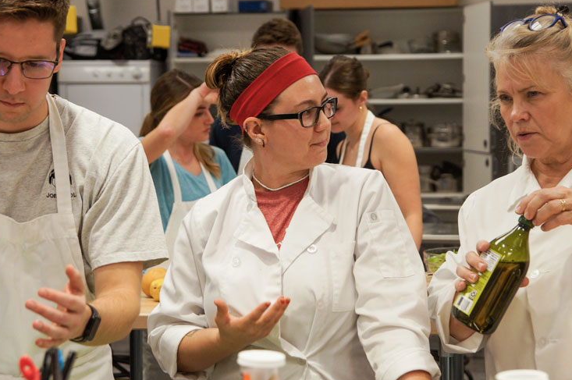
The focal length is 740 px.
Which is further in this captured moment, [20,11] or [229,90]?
[229,90]

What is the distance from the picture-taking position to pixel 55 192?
5.78ft

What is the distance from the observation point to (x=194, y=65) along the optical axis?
288 inches

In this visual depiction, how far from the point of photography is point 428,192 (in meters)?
7.19

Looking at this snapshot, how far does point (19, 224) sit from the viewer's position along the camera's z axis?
1715mm

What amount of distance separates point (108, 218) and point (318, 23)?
20.0 feet

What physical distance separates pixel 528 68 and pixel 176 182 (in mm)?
1961

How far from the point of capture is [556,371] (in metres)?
1.72

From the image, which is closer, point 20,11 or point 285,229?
point 20,11

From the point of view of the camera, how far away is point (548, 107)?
1.77 metres

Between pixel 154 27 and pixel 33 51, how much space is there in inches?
201

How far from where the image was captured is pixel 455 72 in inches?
296

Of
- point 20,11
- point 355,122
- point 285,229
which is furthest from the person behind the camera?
point 355,122

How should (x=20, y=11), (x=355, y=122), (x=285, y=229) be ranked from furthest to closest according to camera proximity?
1. (x=355, y=122)
2. (x=285, y=229)
3. (x=20, y=11)

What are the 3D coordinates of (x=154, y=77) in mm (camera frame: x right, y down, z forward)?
(-1242, -1065, 7014)

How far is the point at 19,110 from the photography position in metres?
1.65

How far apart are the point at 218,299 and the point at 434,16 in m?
6.22

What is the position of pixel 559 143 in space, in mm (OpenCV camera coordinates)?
(656, -112, 1790)

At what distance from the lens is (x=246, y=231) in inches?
72.8

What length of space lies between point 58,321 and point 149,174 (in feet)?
1.91

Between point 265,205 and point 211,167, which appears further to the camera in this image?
point 211,167

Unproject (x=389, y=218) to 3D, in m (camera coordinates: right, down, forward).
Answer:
(0.25, 0.07, 1.82)

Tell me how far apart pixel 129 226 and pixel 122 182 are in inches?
4.4
